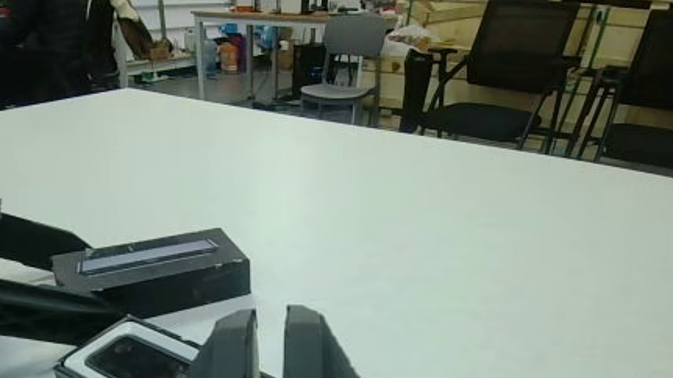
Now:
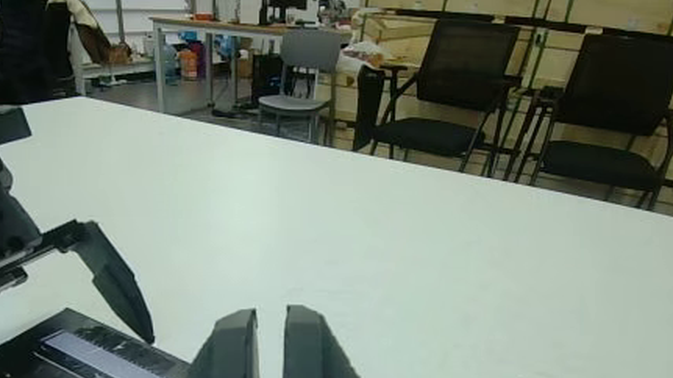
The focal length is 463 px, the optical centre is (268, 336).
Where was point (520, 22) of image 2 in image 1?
[579, 0]
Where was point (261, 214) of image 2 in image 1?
[319, 201]
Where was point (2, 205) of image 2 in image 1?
moved
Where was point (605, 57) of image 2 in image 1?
[672, 33]
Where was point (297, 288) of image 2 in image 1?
[364, 278]
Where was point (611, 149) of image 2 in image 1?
out of view
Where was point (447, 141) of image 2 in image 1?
[499, 126]
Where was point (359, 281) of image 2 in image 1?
[432, 271]
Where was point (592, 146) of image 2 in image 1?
[659, 128]
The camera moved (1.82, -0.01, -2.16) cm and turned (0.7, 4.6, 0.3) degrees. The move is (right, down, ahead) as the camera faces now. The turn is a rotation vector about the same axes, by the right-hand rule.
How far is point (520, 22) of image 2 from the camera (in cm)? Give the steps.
Same point in image 1: (579, 0)
Lens distortion: too large to triangulate
Estimated depth: about 241.1 cm
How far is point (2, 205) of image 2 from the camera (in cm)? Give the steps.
Same point in image 1: it moved, so can't triangulate
Estimated depth: about 21.5 cm
